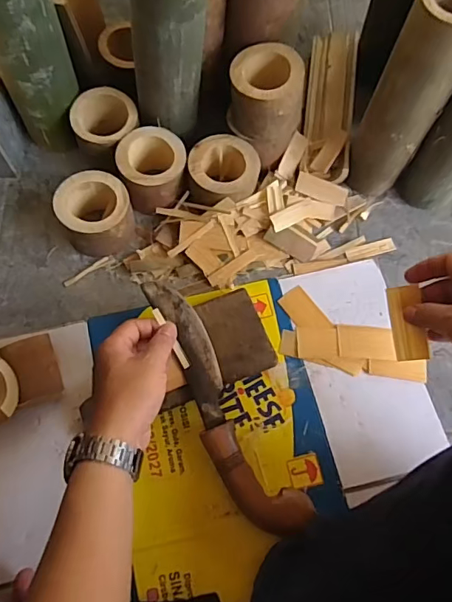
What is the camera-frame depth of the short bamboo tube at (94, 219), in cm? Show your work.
Edges: (94, 170), (94, 257)
Real size parallel to the image plane ≈ 11.5 cm
Apparent size = 257 - 170 = 87 px
Focal length ≈ 480 px
Depth = focal length * real size / apparent size = 480 * 11.5 / 87 = 63.4 cm
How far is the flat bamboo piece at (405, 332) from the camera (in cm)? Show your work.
Edges: (402, 286), (413, 360)
Real size parallel to the image plane ≈ 7.2 cm
Apparent size = sqrt((413 - 402)^2 + (360 - 286)^2) = 75 px
Depth = focal length * real size / apparent size = 480 * 7.2 / 75 = 46.1 cm
